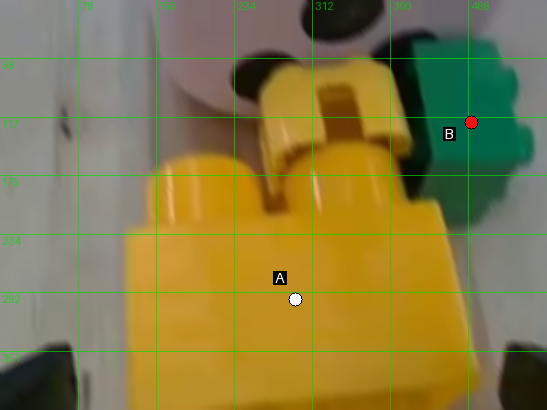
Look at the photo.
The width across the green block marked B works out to 25 millimetres.
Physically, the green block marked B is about 43 millimetres in length.
